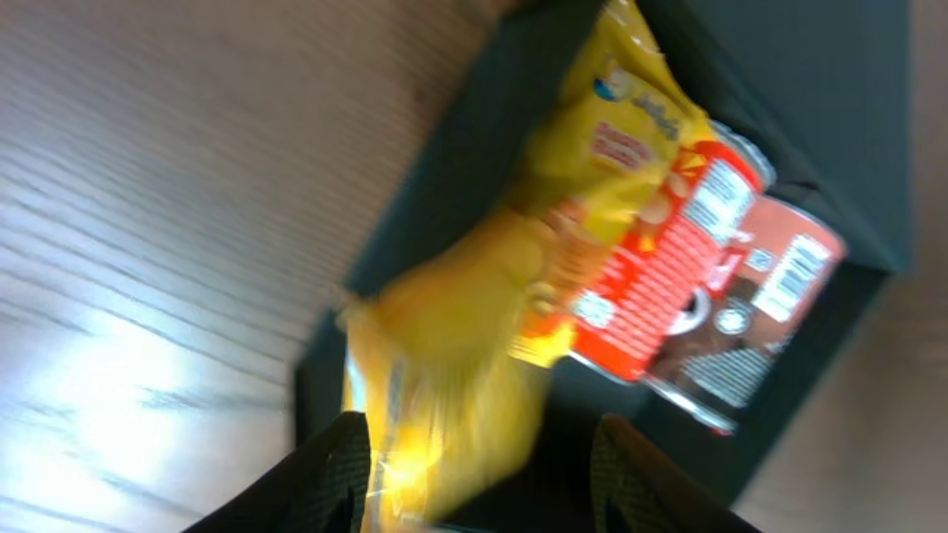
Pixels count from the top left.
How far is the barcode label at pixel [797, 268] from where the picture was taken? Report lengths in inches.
It's roughly 8.1 inches from the lens.
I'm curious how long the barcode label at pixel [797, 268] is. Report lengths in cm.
Looks like 3.7 centimeters.
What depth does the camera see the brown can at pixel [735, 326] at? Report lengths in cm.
About 20.7 centimeters from the camera.
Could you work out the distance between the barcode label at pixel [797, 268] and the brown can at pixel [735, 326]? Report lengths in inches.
approx 1.4 inches
